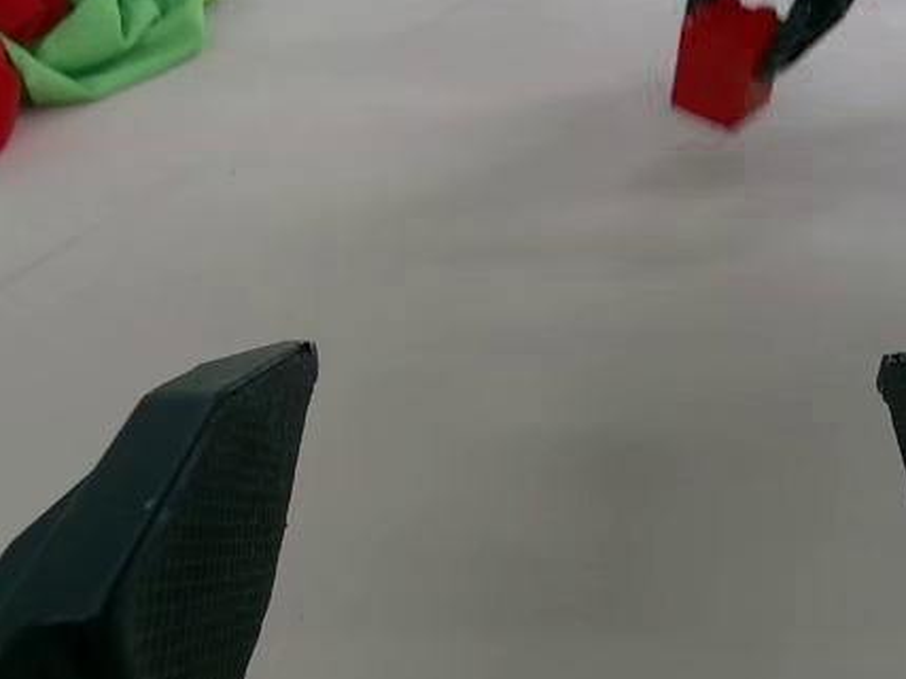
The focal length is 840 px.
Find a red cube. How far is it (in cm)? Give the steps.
Pixel: (726, 58)
Endpoints: (677, 52), (765, 65)
Apparent span = sqrt((765 - 677)**2 + (65 - 52)**2) = 89 px
True span ~ 3.5 cm
Depth = focal length * true span / apparent span = 840 * 3.5 / 89 = 33.0 cm
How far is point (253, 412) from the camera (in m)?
0.080
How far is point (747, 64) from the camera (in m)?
0.330
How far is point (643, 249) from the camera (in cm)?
28.8
